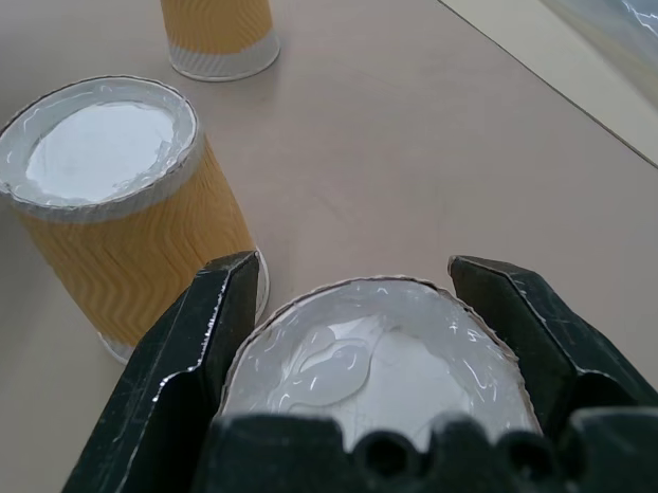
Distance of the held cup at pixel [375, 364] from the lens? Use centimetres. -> 7.4
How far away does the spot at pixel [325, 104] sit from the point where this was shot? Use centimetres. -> 26.5
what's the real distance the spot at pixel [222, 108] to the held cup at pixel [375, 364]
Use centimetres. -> 22.5
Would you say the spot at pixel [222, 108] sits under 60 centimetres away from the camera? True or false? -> True
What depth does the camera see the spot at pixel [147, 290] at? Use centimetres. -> 12.4
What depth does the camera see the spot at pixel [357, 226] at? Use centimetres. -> 20.9
